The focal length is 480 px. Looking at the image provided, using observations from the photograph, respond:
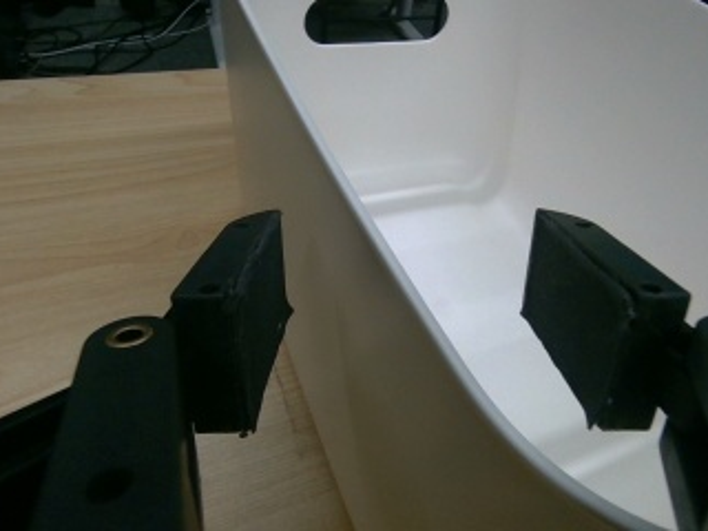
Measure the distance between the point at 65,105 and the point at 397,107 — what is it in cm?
23.3

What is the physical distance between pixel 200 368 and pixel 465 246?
227mm

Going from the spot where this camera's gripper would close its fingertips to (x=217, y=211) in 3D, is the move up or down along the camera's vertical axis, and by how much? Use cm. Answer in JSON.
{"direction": "up", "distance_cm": 2.8}

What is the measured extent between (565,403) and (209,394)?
19.3 cm

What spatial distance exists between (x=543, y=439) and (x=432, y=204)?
0.155m

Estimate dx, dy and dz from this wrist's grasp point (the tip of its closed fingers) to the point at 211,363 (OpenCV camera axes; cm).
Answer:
(-3.3, 2.0, -2.9)

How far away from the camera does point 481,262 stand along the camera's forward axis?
27.7 centimetres

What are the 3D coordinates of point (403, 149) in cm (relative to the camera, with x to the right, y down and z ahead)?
(3.2, -7.5, 30.7)

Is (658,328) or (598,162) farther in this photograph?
(598,162)

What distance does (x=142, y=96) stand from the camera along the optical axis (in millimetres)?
360

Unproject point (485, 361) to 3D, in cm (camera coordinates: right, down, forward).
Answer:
(6.6, 4.8, 23.5)

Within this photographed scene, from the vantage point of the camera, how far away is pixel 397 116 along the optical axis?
0.978ft

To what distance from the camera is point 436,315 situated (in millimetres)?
251

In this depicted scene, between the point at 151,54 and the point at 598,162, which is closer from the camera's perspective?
the point at 598,162

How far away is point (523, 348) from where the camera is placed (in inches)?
9.47

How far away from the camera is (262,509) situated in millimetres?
191

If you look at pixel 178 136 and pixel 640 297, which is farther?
pixel 178 136

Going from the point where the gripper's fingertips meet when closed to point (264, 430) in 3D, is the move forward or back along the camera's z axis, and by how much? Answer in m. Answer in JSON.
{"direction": "forward", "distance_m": 0.104}

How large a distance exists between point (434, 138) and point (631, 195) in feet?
0.400

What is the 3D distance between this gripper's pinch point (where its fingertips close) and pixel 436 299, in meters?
0.156

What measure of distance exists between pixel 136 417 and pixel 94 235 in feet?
0.797

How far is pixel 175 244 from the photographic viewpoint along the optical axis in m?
0.271

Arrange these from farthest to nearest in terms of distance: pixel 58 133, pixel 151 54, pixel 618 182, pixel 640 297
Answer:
pixel 151 54
pixel 58 133
pixel 618 182
pixel 640 297

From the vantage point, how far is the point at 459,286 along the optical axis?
0.264 metres

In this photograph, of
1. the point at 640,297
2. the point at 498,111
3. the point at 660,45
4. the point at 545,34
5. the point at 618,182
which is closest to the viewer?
the point at 640,297

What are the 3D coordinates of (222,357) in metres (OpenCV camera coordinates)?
(-0.021, 0.015, 0.078)

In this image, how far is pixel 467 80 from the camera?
29.3 centimetres
